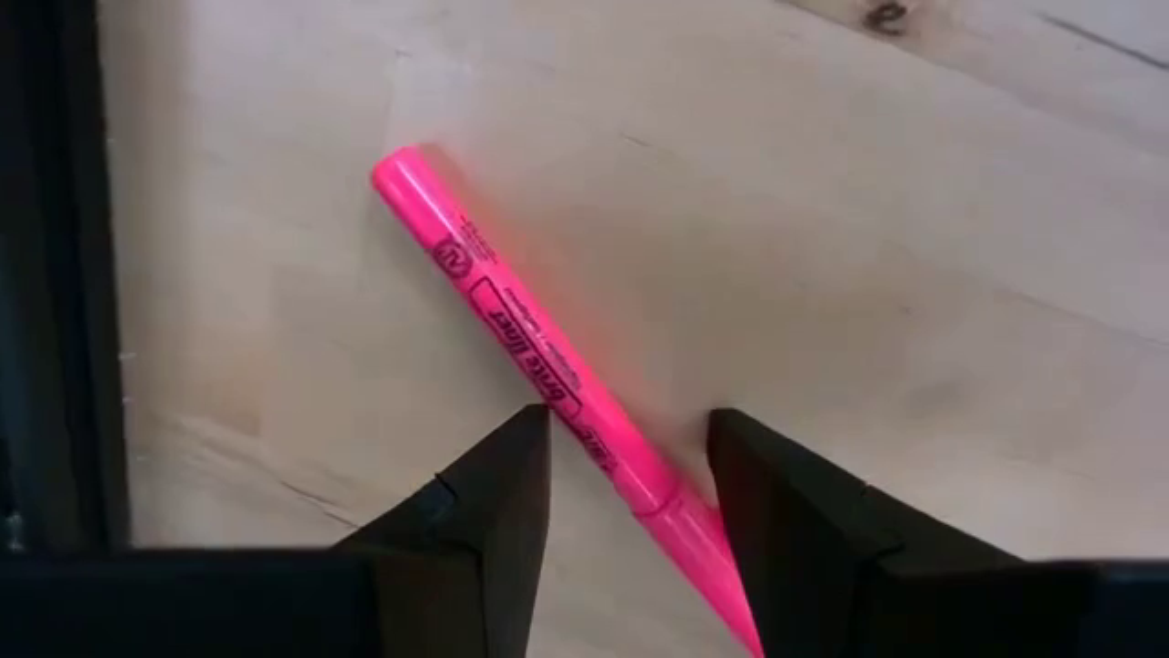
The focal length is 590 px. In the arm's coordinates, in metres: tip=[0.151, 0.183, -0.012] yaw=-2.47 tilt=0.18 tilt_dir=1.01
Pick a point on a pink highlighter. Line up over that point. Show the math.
Pink highlighter: pixel (676, 514)
Where the gripper would land: (643, 437)
Offset right in the picture: about 0.007 m
Offset up in the picture: about -0.007 m
Picture right, in the arm's axes = (cos(yaw), sin(yaw)) = (cos(-2.47), sin(-2.47)) = (-0.783, -0.622)
Picture up, in the arm's axes = (-sin(yaw), cos(yaw)) = (0.622, -0.783)
Move = offset right * picture right + offset up * picture up = 0.007 * (-0.783, -0.622) + (-0.007) * (0.622, -0.783) = (-0.010, 0.001) m
Target = tip + move = (0.151, 0.183) + (-0.010, 0.001) = (0.141, 0.184) m
Distance to move = sqrt((-0.010)^2 + 0.001^2) = 0.010 m
Lined up before the move (within 0.02 m)? 0.010 < 0.02, so yes
